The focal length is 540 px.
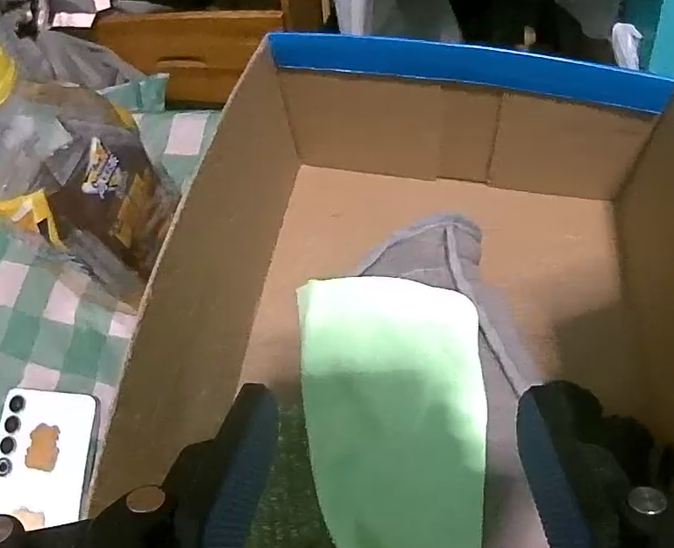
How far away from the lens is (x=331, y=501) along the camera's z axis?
229 mm

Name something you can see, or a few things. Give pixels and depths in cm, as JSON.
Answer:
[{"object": "yellow-capped bottle", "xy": [65, 156], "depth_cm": 20.9}, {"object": "light green cloth", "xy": [398, 410], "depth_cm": 22.8}, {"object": "white phone", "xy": [43, 454], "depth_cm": 28.1}, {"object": "grey garment", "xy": [442, 252], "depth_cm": 25.0}]

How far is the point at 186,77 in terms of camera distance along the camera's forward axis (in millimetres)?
819

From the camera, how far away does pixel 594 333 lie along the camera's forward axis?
279mm

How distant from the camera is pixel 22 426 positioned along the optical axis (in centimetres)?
29.1

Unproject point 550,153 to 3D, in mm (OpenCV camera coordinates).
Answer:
(124, -70, 291)

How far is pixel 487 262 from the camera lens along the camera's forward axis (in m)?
0.309

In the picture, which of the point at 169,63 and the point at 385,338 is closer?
the point at 385,338

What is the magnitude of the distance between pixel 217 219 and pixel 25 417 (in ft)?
0.630

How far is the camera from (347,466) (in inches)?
9.18

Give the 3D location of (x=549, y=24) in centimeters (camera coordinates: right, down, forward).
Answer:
(34.3, -41.0, 76.4)

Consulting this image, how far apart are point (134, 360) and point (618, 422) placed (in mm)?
202

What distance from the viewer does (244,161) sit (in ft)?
0.887

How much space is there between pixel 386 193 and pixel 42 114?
21.3 centimetres

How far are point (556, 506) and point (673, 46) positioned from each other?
50.7 centimetres

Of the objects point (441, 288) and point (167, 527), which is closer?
point (167, 527)

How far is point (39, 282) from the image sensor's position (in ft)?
1.145

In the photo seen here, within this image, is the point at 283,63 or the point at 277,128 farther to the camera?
the point at 277,128
